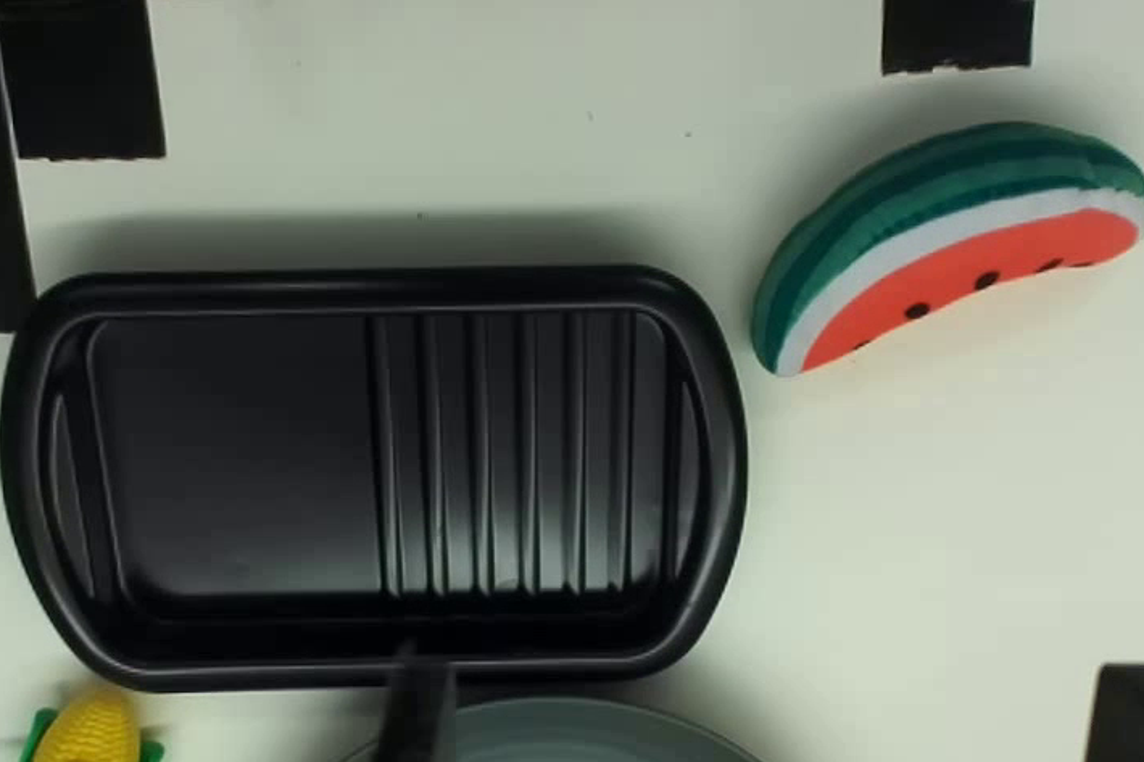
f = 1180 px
At what distance from the camera does the watermelon slice near (1009, 200) appear? No need to be exact.
368 millimetres
Would a 86 millimetres slot accommodate the watermelon slice near (1009, 200) widthwise?
Yep
